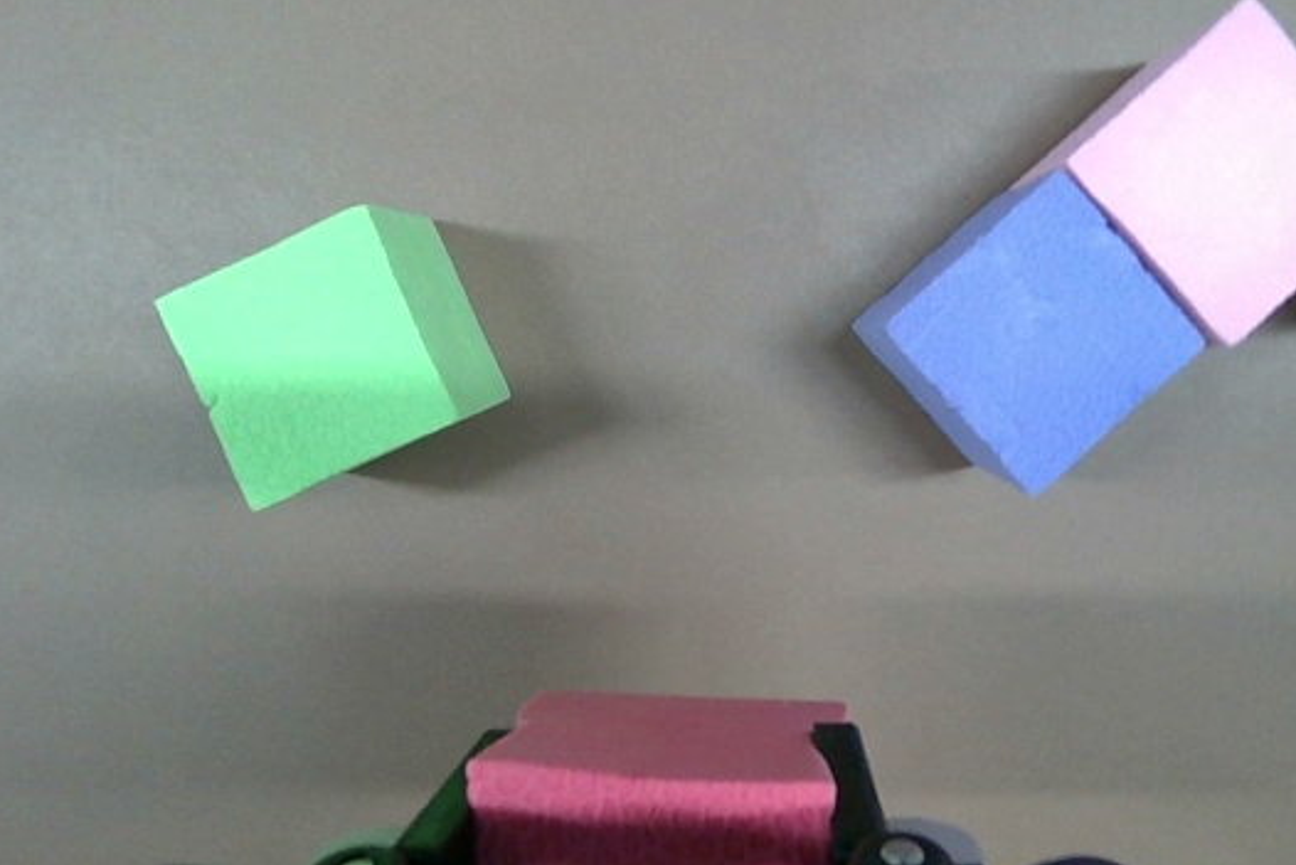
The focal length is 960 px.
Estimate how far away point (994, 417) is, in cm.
23.7
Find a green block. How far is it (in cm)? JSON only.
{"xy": [333, 353], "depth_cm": 23.3}
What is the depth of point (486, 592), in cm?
30.2
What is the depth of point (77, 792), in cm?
31.1
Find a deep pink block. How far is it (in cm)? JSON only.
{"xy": [651, 848], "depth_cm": 12.0}
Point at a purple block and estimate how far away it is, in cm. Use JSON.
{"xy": [1038, 331], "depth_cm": 23.5}
